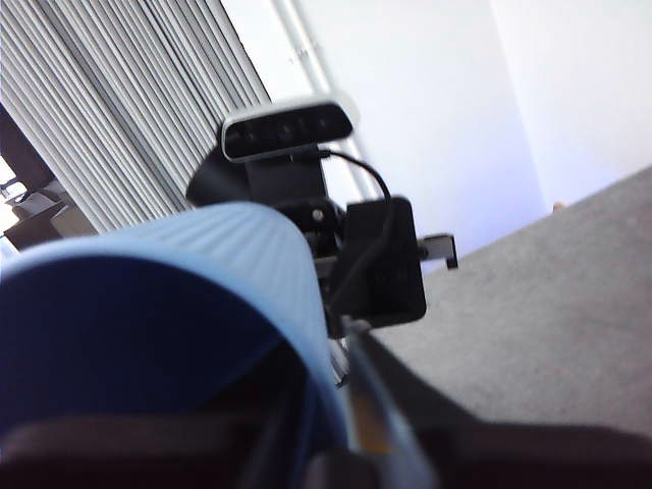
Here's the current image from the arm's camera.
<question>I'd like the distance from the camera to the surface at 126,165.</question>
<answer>Around 137.5 centimeters</answer>
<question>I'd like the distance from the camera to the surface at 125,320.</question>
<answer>Around 14.4 centimeters</answer>
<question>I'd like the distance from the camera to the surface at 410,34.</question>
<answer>Around 131.2 centimeters</answer>
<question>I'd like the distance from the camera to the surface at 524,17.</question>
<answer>Around 121.5 centimeters</answer>
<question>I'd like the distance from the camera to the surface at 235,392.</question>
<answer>Around 8.8 centimeters</answer>
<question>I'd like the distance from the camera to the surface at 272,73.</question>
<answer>Around 132.0 centimeters</answer>
